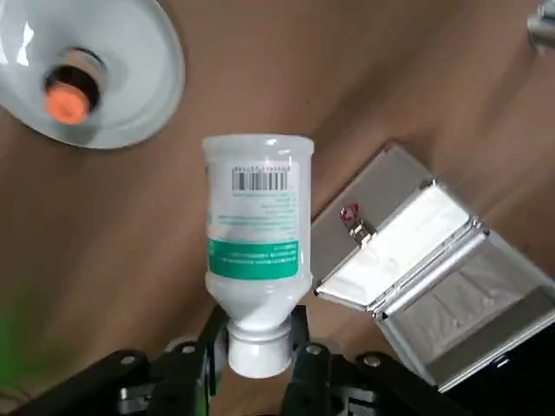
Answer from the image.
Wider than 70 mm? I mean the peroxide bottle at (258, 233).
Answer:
no
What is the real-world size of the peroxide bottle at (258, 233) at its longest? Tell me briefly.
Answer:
99 mm, roughly.
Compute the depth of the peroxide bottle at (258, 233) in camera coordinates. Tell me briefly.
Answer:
I'd estimate 125 mm.
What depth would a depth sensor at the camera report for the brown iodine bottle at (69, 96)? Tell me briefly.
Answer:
It's 271 mm away.
